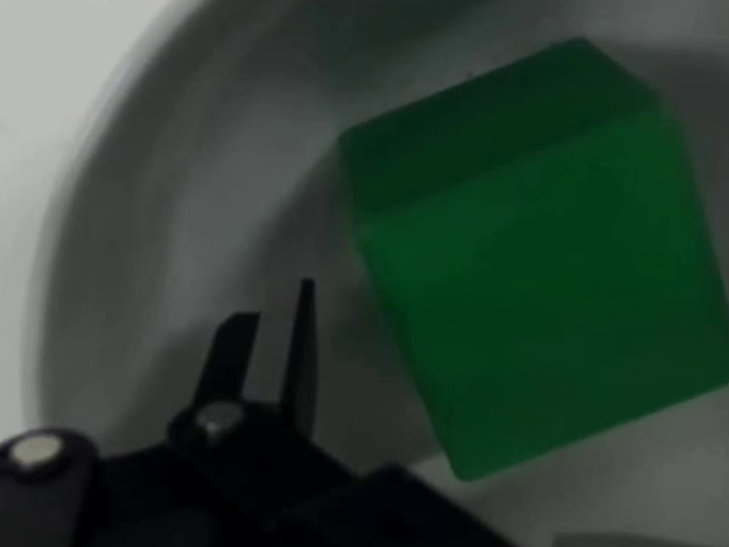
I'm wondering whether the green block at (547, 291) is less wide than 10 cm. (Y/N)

Y

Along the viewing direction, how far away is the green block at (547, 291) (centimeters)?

15.7

